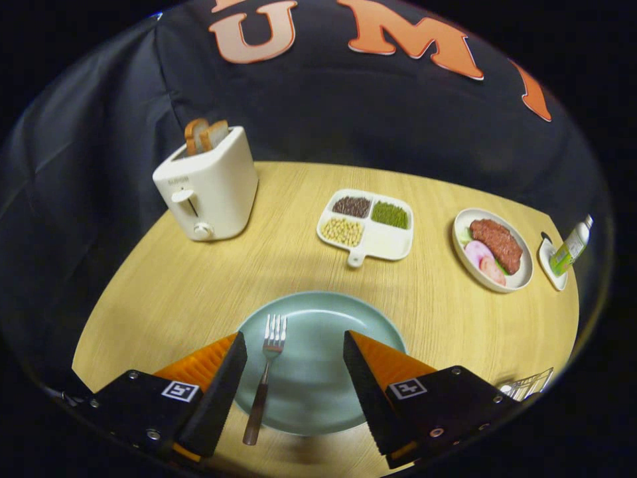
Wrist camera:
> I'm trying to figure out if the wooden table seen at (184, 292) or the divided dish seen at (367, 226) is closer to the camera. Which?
the wooden table
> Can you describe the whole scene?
A wide-angle view looks over a light wooden table with a fork lying on a blue-green plate between the gripper's two fingers. Further back are a white toaster holding bread, a divided dish with small beans or grains, a bowl with something like ground meat, and a bottle on a small white dish. Dark cloth with large orange letters hangs behind the table.
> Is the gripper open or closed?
The gripper is open.
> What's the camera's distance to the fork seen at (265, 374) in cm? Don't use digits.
twenty centimetres
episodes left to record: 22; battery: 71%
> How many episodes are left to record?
There are 22 episodes left to record.
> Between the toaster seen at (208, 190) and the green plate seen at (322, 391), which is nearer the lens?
the green plate
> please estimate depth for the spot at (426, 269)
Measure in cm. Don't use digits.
thirty-three centimetres
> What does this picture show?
A two-fingered gripper is held above a wooden table set with a plate, a fork, a toaster and dishes of food.
